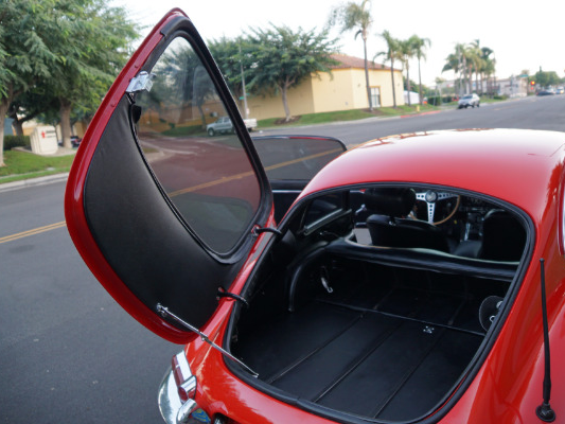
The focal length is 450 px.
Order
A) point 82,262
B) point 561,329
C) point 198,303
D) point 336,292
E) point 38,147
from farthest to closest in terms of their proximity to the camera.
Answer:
1. point 38,147
2. point 82,262
3. point 336,292
4. point 198,303
5. point 561,329

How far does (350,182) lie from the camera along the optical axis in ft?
7.41

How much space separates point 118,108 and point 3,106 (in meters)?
19.3

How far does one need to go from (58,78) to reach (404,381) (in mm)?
19304

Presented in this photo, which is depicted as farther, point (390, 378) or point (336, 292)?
point (336, 292)

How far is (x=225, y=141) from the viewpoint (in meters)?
2.47

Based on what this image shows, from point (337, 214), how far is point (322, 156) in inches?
59.1

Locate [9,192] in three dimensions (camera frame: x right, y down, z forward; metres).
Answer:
(-8.39, -0.60, 14.03)

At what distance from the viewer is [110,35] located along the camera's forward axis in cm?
1848

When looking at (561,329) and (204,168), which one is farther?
(204,168)

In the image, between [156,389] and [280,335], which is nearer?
[280,335]

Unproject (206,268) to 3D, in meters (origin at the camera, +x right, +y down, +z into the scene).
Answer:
(-0.34, 0.26, 2.04)

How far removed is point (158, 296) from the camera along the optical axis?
1.70 metres

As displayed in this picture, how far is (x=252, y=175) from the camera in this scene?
2.65 metres

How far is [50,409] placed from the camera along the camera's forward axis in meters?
2.97

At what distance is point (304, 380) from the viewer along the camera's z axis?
1.96 m

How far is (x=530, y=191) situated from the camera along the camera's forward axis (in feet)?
6.00

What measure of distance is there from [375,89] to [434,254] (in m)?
46.1

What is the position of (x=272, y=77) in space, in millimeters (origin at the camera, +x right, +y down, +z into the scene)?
(-800, -11369, 38130)

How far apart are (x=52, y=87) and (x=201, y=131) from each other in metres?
19.5

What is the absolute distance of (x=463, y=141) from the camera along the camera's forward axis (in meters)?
2.39

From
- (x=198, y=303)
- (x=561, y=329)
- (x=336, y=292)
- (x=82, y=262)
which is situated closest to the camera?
(x=561, y=329)

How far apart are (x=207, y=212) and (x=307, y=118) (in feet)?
122
